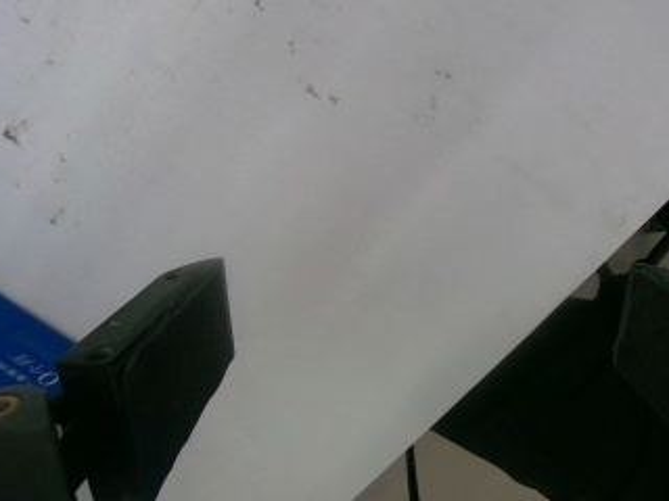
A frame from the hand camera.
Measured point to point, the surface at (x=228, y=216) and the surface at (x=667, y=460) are 35 centimeters apart.
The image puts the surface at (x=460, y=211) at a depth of 22 centimeters.
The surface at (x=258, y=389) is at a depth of 25 centimeters.
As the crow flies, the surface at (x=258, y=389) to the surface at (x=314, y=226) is 10 centimeters.
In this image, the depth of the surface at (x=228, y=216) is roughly 23 centimeters.
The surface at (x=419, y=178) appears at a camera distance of 21 centimeters.
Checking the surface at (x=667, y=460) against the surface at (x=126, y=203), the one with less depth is the surface at (x=126, y=203).
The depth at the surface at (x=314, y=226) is 23 centimeters.
